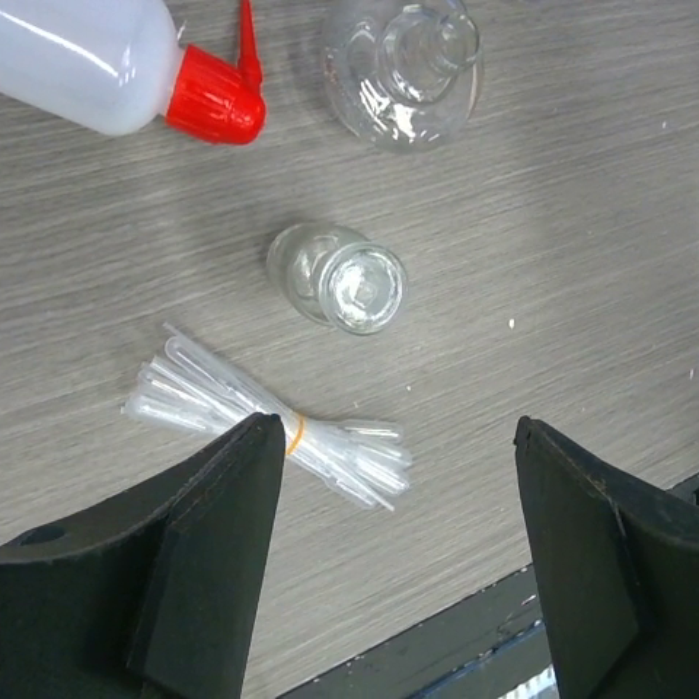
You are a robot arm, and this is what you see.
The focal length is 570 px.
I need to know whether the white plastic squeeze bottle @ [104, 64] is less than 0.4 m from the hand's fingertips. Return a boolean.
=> true
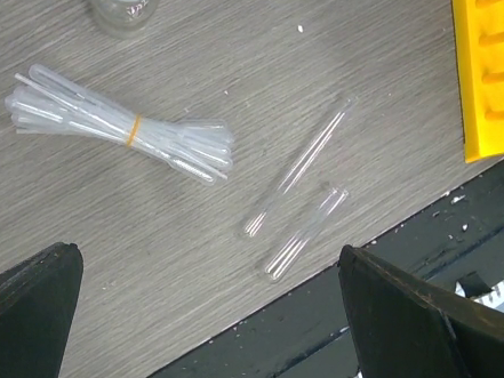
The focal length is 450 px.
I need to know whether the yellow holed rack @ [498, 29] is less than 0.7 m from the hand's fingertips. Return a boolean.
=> true
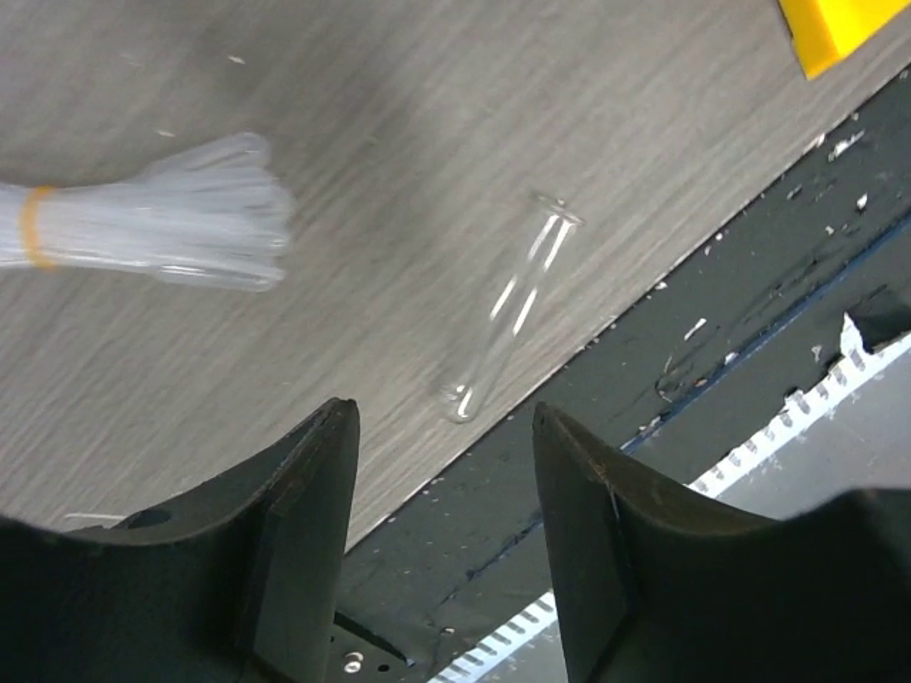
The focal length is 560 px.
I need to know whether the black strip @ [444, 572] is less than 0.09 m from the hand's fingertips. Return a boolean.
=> false
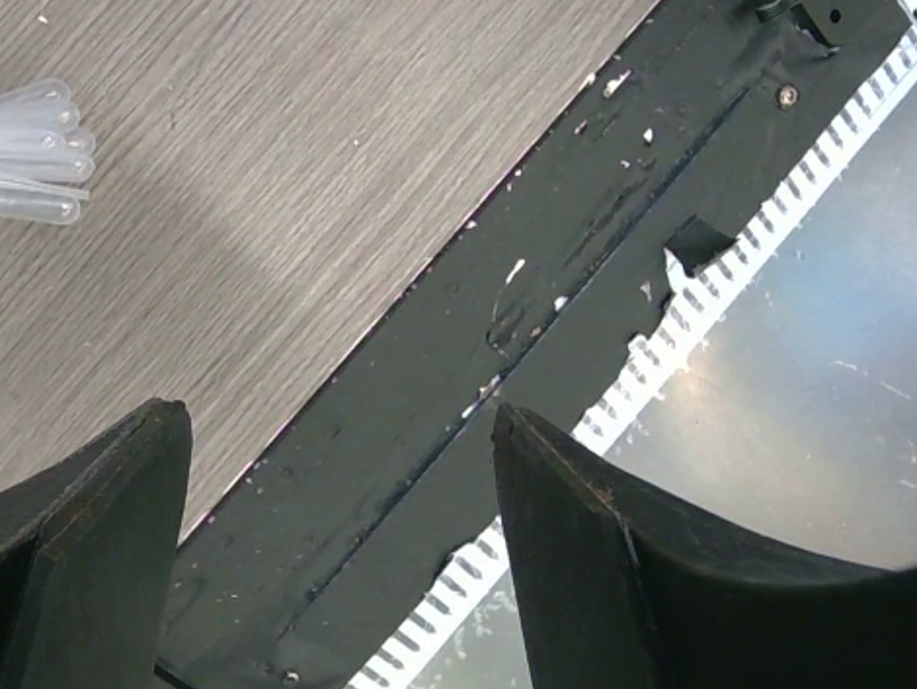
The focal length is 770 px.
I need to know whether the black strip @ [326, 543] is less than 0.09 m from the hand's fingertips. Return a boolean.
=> false
